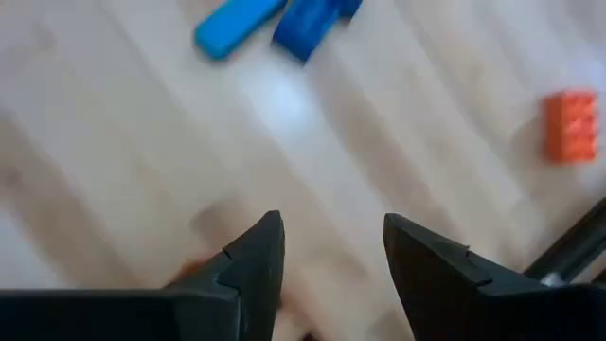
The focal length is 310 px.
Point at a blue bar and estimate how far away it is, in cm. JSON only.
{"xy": [237, 26], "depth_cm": 22.1}
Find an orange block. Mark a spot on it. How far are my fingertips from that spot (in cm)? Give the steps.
Where the fingertips would meet: pixel (337, 224), depth ≈ 10.9 cm
Orange block: pixel (571, 125), depth ≈ 26.6 cm
Ahead = object depth − fingertip depth = 26.6 − 10.9 = 15.7 cm
Right of the fingertips ≈ 22.0 cm
Down from the fingertips ≈ -5.9 cm
Total distance = √(ahead² + right² + down²) = √(15.7² + 22.0² + (-5.9)²) = 27.7 cm
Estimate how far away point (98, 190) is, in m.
0.218
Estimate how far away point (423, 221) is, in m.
0.262
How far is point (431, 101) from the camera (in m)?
0.265
